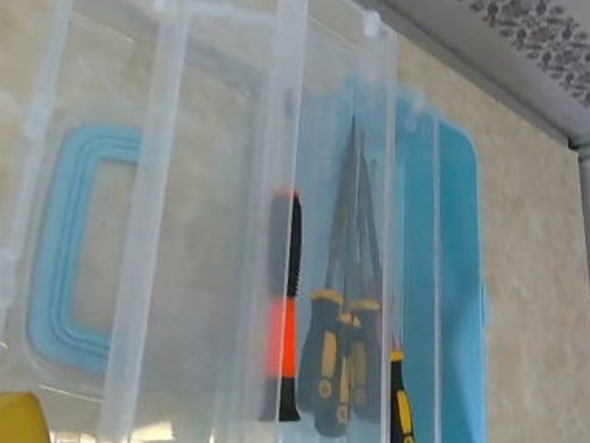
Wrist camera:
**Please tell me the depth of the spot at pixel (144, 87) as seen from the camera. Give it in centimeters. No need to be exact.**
about 36 cm

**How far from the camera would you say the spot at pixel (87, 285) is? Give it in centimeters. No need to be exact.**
about 32 cm

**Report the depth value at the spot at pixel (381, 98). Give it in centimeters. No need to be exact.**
about 31 cm

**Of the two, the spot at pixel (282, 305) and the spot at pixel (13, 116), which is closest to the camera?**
the spot at pixel (282, 305)

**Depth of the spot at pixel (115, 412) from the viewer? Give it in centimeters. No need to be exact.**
about 19 cm

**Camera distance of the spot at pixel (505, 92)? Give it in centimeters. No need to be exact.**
about 73 cm

